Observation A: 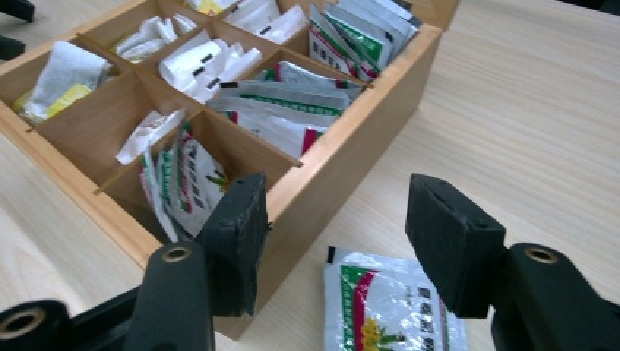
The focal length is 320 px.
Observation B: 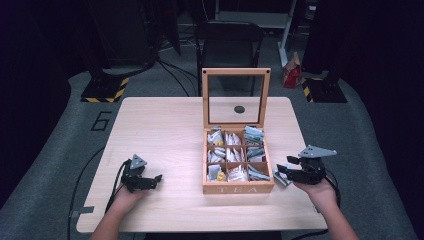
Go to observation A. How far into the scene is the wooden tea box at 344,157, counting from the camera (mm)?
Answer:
about 177 mm
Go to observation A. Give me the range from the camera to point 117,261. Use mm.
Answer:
about 211 mm
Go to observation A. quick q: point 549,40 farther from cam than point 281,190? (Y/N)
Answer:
Y
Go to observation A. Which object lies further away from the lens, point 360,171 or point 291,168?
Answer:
point 360,171
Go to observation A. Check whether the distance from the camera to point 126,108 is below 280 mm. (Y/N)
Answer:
Y
